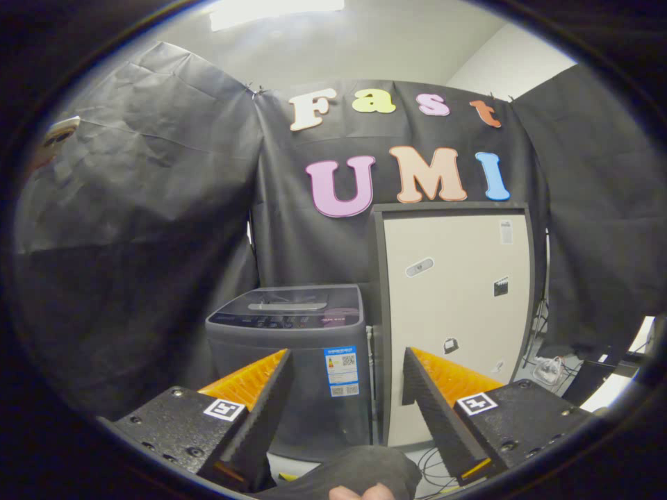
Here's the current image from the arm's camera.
- From where this photo was taken, how far away is the grey top-loading washing machine at (300,360) in millimetres?
= 401
- Guess how far the spot at pixel (245,319) is from the lens. Give it in millimetres.
= 461
- Give me the direct distance from the spot at pixel (457,359) to the tall pale cabinet door at (458,312). Give it in millimetres.
= 135
- Does the camera see the spot at pixel (357,162) at a greater distance than the tall pale cabinet door at (458,312)?
= yep
- quick q: the spot at pixel (294,319) under 200 millimetres from the cam?
= nope
- The spot at pixel (413,260): less than 200 millimetres from camera?
= nope
- I need the actual distance from the spot at pixel (294,136) to the grey top-loading washing machine at (300,360), not the on-screen one. Give it in millimetres.
= 1046
- Checking: how far is the spot at pixel (457,359) from my camera right now in millimetres?
= 388
